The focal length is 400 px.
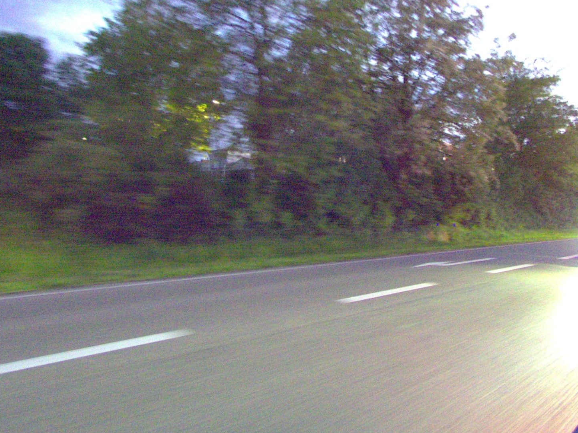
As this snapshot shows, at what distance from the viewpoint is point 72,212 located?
10.3 m

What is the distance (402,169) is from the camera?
77.9ft

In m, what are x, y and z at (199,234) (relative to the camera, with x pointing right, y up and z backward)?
(-2.95, -0.56, -13.08)

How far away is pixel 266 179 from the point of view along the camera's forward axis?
668 inches

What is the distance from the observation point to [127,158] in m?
12.2

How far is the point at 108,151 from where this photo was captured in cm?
1093

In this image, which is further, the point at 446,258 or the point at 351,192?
the point at 351,192

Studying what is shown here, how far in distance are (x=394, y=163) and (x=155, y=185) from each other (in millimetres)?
16509

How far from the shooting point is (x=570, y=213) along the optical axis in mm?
39631

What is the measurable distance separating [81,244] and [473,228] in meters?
22.6

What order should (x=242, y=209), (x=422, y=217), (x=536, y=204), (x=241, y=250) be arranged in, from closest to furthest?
(x=241, y=250)
(x=242, y=209)
(x=422, y=217)
(x=536, y=204)

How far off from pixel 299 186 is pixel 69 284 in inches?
464

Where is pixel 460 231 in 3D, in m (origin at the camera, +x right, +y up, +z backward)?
(9.61, -0.79, -22.25)

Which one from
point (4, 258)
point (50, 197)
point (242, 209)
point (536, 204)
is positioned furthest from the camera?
point (536, 204)

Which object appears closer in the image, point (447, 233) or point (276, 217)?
point (276, 217)

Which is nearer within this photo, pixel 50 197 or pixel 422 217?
pixel 50 197

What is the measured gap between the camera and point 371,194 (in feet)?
69.2

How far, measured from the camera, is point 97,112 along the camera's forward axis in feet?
37.5

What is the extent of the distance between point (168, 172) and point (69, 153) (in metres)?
2.72

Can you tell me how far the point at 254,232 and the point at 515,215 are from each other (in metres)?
26.6

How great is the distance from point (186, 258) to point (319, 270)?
3.92 meters

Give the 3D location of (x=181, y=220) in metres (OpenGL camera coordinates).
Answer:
(-3.54, -0.12, -13.07)

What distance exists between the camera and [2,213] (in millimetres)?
9879
